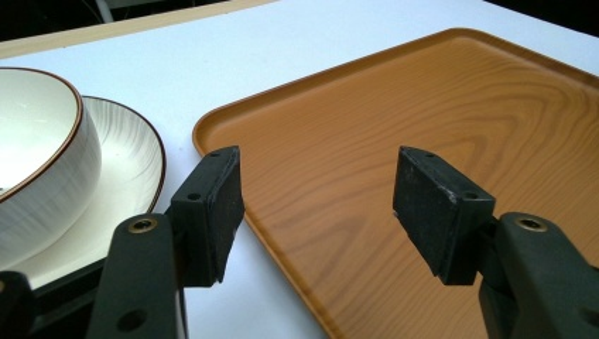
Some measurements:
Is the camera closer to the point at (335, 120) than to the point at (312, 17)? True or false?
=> true
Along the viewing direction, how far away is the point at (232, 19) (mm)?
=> The camera is 391 mm from the point at (232, 19).
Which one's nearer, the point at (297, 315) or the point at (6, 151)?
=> Going with the point at (297, 315).
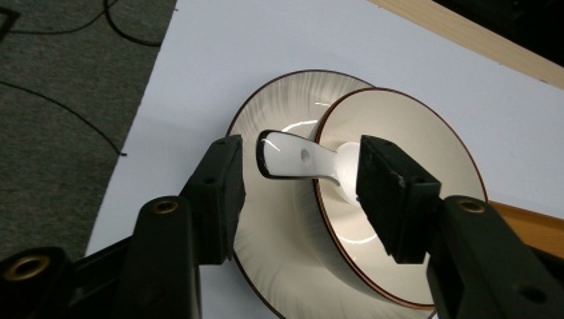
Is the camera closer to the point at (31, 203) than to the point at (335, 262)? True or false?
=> false
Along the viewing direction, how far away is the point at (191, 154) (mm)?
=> The camera is 193 mm from the point at (191, 154).
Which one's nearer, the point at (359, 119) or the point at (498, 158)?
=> Going with the point at (359, 119).
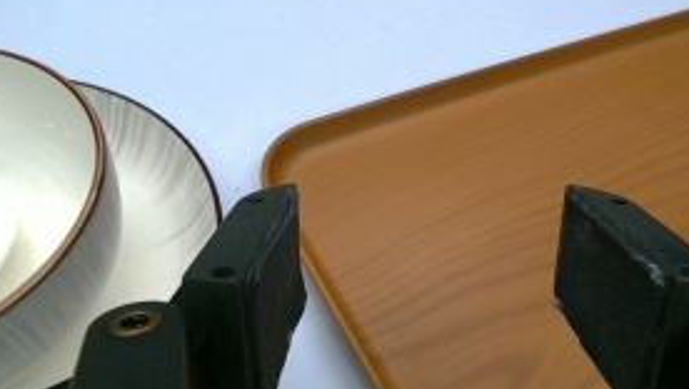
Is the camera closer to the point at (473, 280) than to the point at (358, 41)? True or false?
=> true
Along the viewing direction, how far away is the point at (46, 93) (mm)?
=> The camera is 178 mm from the point at (46, 93).
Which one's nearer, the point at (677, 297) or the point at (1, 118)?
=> Going with the point at (677, 297).
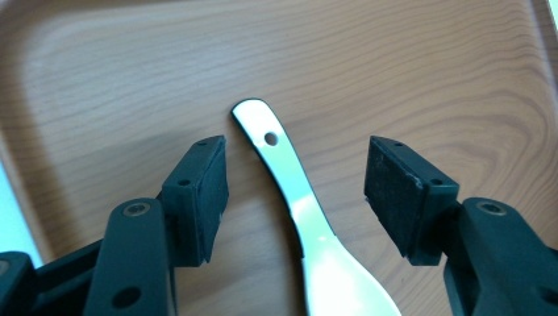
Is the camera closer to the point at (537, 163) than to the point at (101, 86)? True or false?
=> false
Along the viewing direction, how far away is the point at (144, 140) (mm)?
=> The camera is 105 mm from the point at (144, 140).
